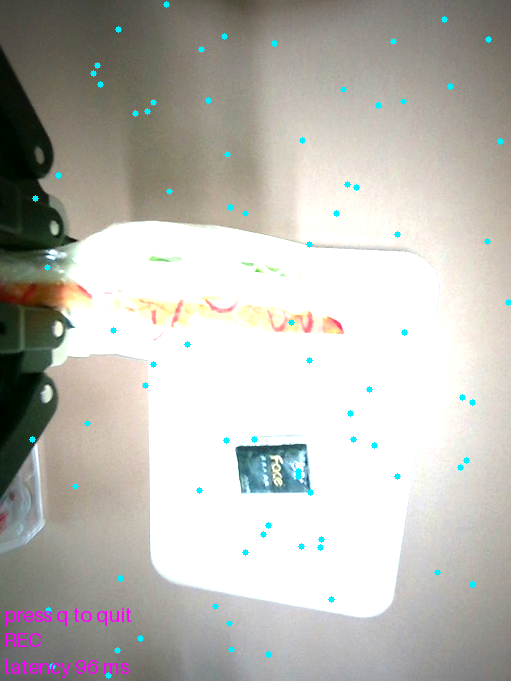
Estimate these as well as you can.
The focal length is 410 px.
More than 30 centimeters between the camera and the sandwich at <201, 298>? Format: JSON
{"estimate": false}
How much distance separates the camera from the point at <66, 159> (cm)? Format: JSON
{"estimate_cm": 40.4}
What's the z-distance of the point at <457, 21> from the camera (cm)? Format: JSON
{"estimate_cm": 32.8}
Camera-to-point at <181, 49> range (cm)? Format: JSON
{"estimate_cm": 36.6}
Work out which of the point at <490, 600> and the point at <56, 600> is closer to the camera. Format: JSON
{"estimate": "point at <490, 600>"}
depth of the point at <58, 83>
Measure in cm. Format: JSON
{"estimate_cm": 39.0}
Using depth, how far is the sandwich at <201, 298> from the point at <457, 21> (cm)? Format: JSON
{"estimate_cm": 35.7}
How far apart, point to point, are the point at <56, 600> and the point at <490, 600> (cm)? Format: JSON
{"estimate_cm": 50.0}
